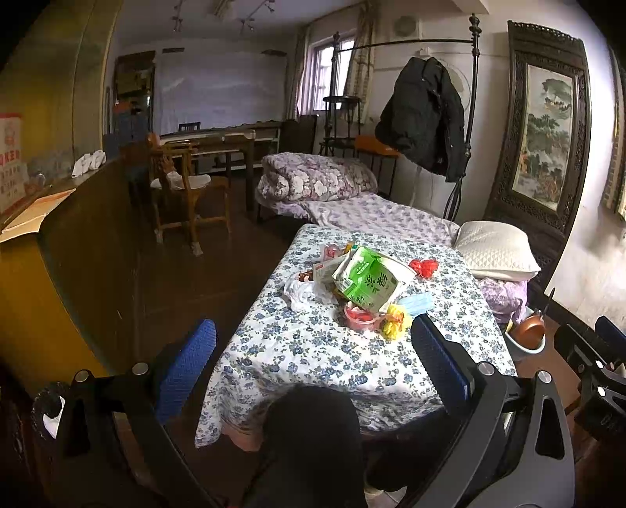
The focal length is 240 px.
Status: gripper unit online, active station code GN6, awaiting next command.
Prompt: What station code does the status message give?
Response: The active station code is GN6.

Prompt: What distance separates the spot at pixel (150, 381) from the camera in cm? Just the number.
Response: 6.0

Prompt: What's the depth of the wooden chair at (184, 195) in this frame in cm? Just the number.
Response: 125.0

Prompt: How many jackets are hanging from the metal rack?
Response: There is one jacket hanging from the rack.

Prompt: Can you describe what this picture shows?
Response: A wide-angle view of a lived-in room, with a cluttered cloth-covered table in front, a bed with patterned bedding behind it, and wooden furniture further back.

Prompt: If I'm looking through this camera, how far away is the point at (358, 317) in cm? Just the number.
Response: 36.4

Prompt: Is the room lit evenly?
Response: No, the area near the window and the right wall is brighter, while the floor and lower corners are quite dark.

